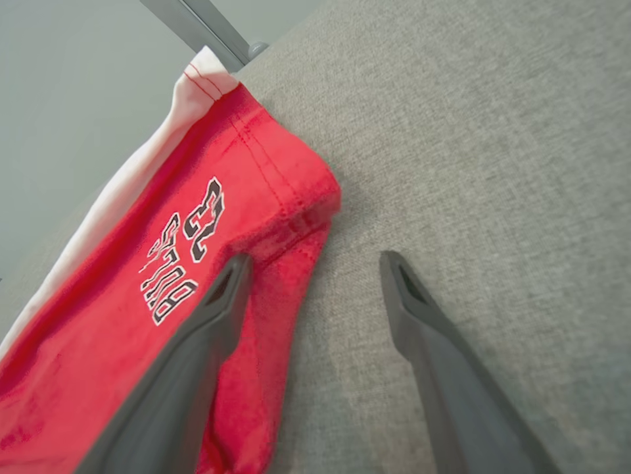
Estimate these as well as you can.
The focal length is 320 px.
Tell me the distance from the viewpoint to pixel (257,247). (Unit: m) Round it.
Its depth is about 0.11 m.
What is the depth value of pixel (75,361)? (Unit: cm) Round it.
Roughly 15 cm.
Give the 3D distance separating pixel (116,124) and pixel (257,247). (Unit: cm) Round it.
60 cm
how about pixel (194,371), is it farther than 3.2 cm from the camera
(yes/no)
yes
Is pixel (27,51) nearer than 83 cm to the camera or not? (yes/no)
yes
